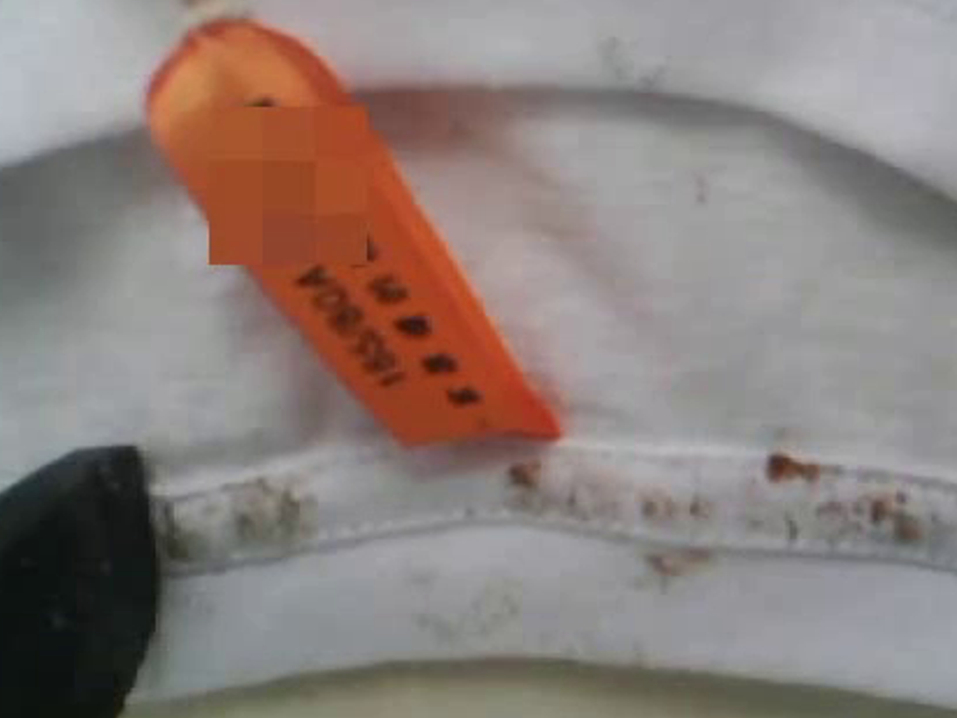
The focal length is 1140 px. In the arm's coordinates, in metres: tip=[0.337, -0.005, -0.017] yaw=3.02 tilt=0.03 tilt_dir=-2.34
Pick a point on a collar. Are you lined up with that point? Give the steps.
Collar: at (621, 512)
Where the gripper would land: (607, 511)
Offset right in the image ≈ 0.002 m
Offset up in the image ≈ -0.001 m
Image right, in the arm's axes = (cos(yaw), sin(yaw)) = (cos(3.02), sin(3.02)) = (-0.993, 0.121)
Image up, in the arm's axes = (-sin(yaw), cos(yaw)) = (-0.121, -0.993)
Move = offset right × image right + offset up × image up = 0.002 × (-0.993, 0.121) + (-0.001) × (-0.121, -0.993) = (-0.002, 0.001) m
New position = tip + move = (0.337, -0.005) + (-0.002, 0.001) = (0.335, -0.004) m
Length of the move = √((-0.002)² + 0.001²) = 0.002 m
Lined up (within 0.02 m)? 0.002 < 0.02, so yes
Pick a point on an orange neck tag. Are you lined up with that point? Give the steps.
Orange neck tag: at (351, 245)
Where the gripper would land: (607, 511)
Offset right in the image ≈ -0.023 m
Offset up in the image ≈ 0.033 m
Image right, in the arm's axes = (cos(yaw), sin(yaw)) = (cos(3.02), sin(3.02)) = (-0.993, 0.121)
Image up, in the arm's axes = (-sin(yaw), cos(yaw)) = (-0.121, -0.993)
Move = offset right × image right + offset up × image up = -0.023 × (-0.993, 0.121) + 0.033 × (-0.121, -0.993) = (0.019, -0.036) m
New position = tip + move = (0.337, -0.005) + (0.019, -0.036) = (0.356, -0.041) m
Length of the move = √(0.019² + (-0.036)²) = 0.041 m
Lined up (within 0.02 m)? 0.041 ≥ 0.02, so no
